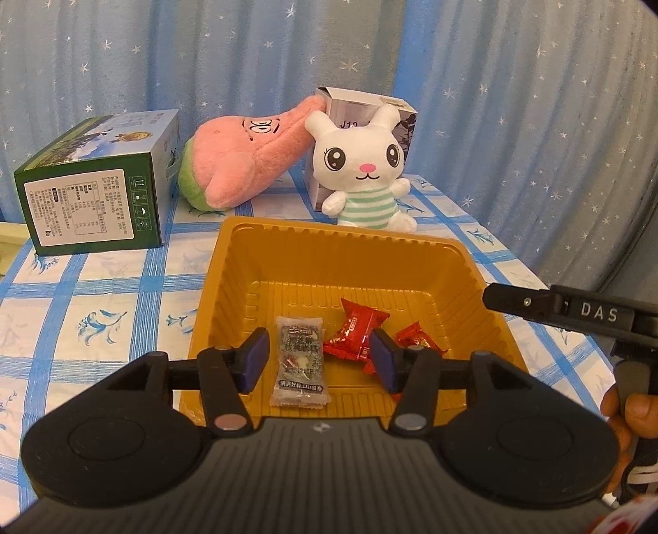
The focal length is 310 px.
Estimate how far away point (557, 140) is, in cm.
64.6
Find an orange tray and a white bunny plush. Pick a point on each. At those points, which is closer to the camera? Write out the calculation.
Orange tray: pixel (268, 269), depth ≈ 32.6 cm
White bunny plush: pixel (360, 162), depth ≈ 36.0 cm
Comparison: 32.6 < 36.0
Closer to the camera: orange tray
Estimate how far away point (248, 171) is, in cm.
38.0
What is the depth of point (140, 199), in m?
0.307
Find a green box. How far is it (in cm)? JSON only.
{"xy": [99, 189], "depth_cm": 28.1}
